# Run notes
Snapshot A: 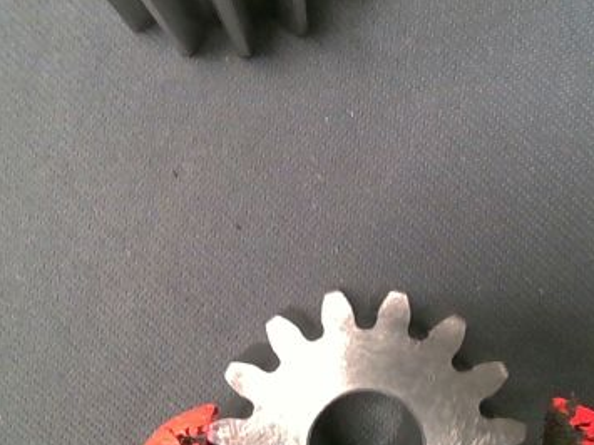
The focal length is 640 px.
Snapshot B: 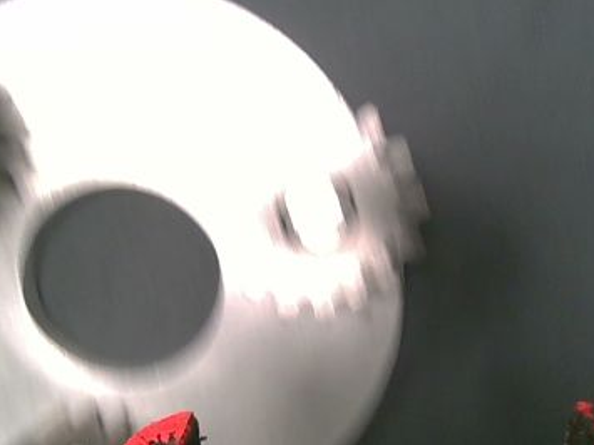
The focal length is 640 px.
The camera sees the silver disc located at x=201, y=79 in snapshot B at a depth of 15 cm.
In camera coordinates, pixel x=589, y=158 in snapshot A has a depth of 10 cm.
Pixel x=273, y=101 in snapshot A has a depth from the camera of 10 cm.
